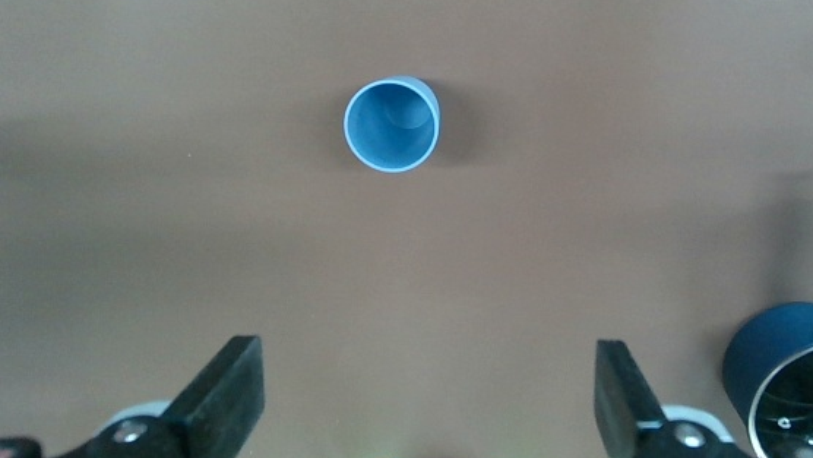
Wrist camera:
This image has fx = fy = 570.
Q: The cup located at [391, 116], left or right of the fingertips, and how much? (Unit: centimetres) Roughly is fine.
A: 7 centimetres to the left.
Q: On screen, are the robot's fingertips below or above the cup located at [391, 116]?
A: In the 2D image, the robot's fingertips are below the cup located at [391, 116].
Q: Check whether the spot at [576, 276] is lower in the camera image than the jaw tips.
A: No.
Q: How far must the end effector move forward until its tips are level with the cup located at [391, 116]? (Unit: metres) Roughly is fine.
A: Estimated 0.42 metres.
